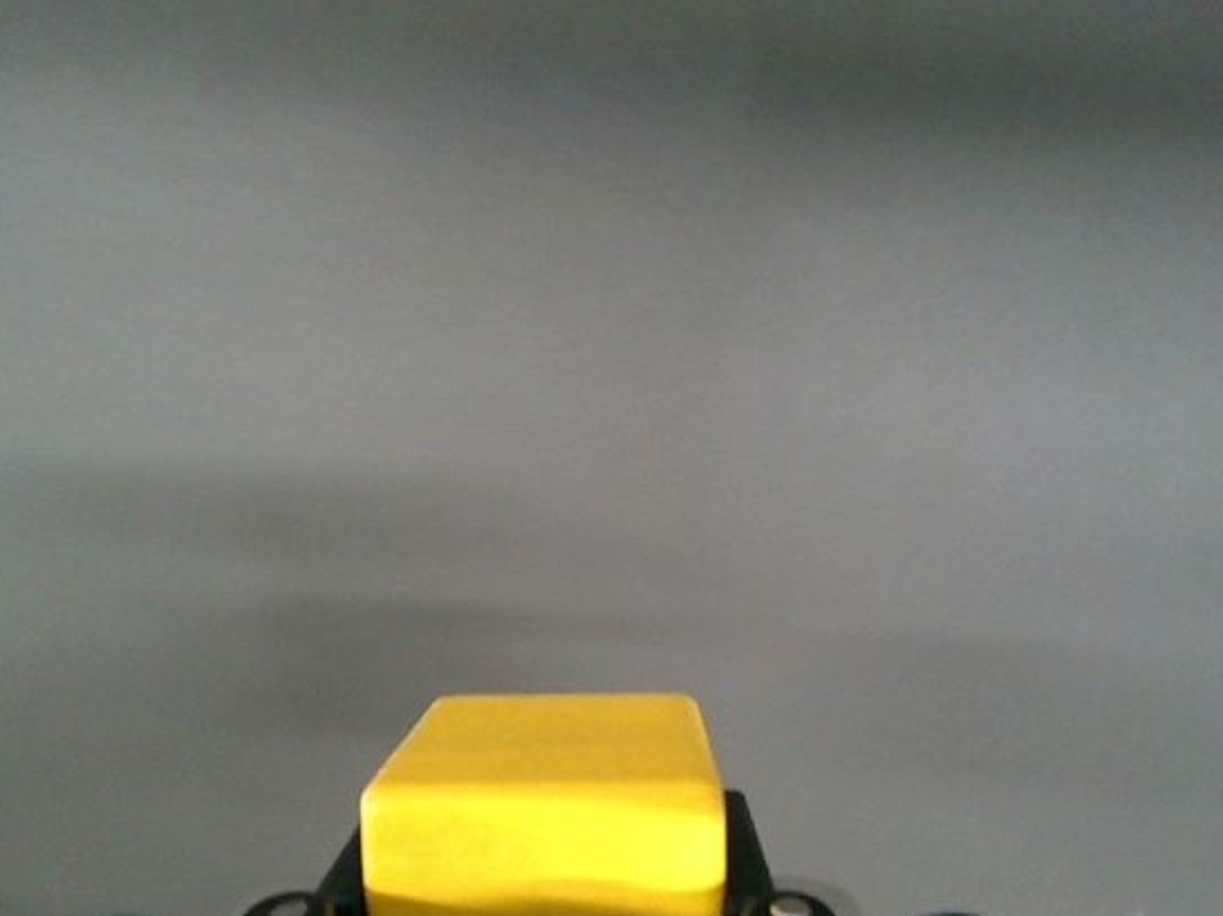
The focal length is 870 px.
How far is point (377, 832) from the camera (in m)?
0.12
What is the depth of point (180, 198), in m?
0.32
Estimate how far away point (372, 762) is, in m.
0.36
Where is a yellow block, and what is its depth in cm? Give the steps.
Position in the image: (540, 829)
Endpoints: (366, 884), (722, 884)
Span in the image = 722 − 366 = 356 px
Actual span ≈ 4.9 cm
Depth = focal length × actual span ÷ span in the image = 870 × 4.9 ÷ 356 = 12.0 cm
